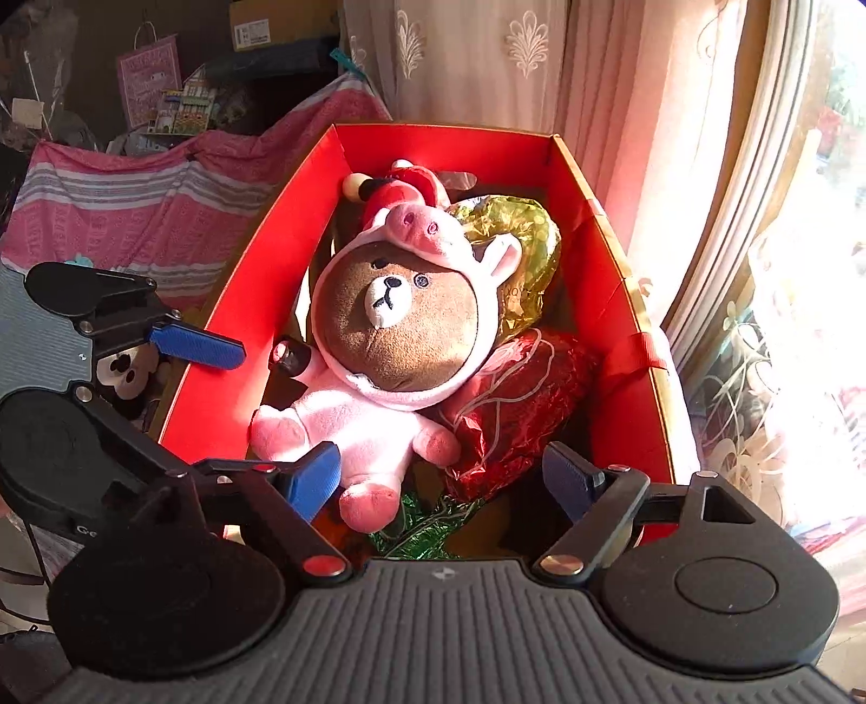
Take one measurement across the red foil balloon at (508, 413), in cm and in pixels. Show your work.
True size: about 13.0 cm
Endpoints: (445, 476), (580, 343)
Size in the image = sqrt((580 - 445)^2 + (476 - 343)^2) = 190 px
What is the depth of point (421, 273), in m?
0.252
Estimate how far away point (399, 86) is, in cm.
50.4
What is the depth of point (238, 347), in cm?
21.3
